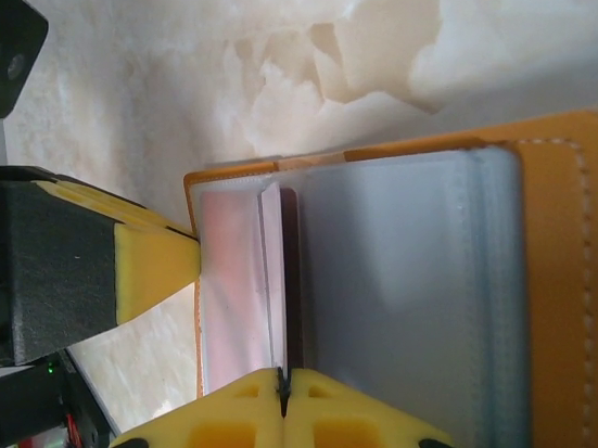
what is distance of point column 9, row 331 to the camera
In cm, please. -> 13.6 centimeters
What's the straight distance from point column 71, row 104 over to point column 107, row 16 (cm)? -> 9.0 centimeters
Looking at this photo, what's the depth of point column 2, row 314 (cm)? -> 13.5 centimeters
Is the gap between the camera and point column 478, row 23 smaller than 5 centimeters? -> Nope
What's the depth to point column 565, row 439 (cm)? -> 7.9 centimeters
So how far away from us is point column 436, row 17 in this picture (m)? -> 0.094 meters
